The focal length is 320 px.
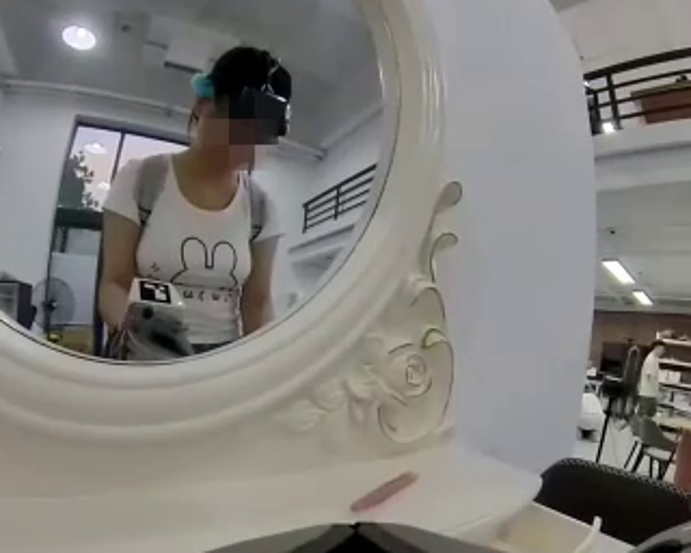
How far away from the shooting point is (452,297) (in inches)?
16.50

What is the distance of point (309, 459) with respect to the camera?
264 mm

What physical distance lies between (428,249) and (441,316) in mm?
78

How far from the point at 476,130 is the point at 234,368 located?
0.468 meters

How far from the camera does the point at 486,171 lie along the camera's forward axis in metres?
0.479

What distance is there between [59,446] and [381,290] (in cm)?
28.4

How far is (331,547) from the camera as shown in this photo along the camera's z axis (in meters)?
0.072

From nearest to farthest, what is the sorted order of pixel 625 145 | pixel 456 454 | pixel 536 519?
pixel 536 519 < pixel 456 454 < pixel 625 145

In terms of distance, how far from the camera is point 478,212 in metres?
0.460

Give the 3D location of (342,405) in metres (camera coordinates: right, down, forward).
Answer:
(-0.003, 0.119, 0.286)

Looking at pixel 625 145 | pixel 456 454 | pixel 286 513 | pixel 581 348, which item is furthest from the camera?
pixel 625 145

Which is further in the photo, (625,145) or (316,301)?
(625,145)

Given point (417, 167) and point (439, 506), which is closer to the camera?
point (439, 506)

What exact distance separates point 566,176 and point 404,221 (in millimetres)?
633

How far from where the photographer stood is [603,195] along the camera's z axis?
262.4 cm

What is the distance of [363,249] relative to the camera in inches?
12.53

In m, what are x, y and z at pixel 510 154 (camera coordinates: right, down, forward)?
(0.279, -0.220, 0.533)

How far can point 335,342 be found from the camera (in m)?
0.273

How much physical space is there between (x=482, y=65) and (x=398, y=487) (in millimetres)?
625

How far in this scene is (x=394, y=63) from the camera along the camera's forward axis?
1.279ft

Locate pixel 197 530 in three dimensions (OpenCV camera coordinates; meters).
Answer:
(-0.098, 0.156, 0.156)

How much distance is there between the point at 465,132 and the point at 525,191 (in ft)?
0.639
